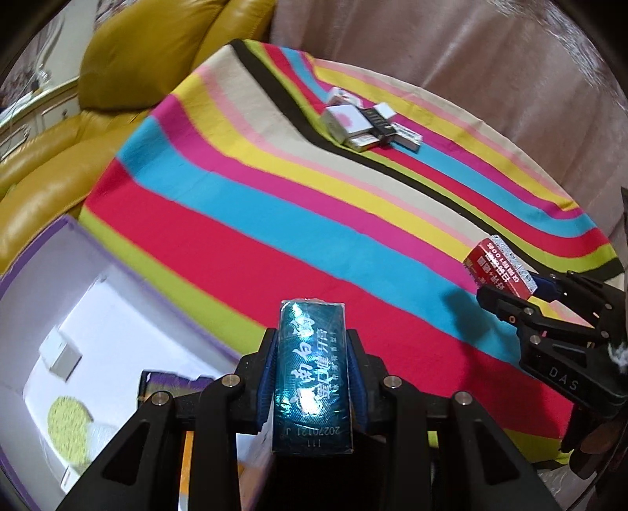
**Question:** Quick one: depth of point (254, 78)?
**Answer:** Around 284mm.

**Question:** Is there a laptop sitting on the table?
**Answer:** No, there isn't.

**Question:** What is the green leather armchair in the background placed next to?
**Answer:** The armchair is mustard yellow, not green; it's beside the table.

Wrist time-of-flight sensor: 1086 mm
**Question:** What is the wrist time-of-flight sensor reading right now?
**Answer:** The wrist time-of-flight sensor reads 1086 mm.

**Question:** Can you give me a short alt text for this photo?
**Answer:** A black gripper holds a shiny packet near a table with a colourful striped cover, while a second gripper holds a small red box.

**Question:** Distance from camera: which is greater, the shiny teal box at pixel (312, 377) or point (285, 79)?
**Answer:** The more distant is point (285, 79).

